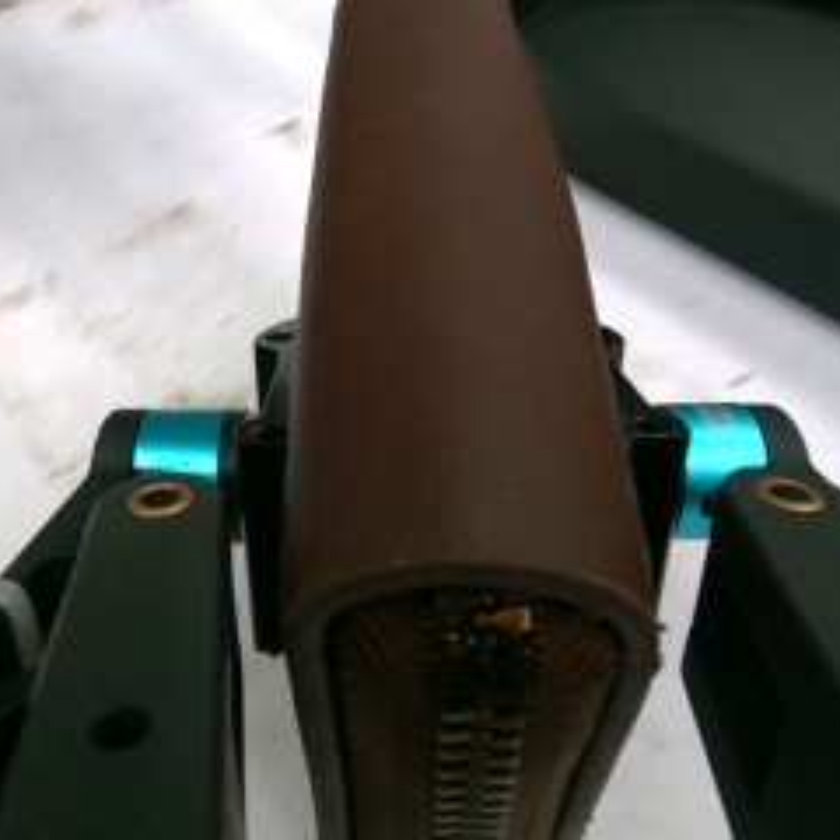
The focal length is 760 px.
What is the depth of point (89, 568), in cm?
6.4
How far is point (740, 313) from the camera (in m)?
0.19
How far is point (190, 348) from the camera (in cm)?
19.4
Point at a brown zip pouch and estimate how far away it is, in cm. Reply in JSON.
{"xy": [470, 593], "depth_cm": 6.0}
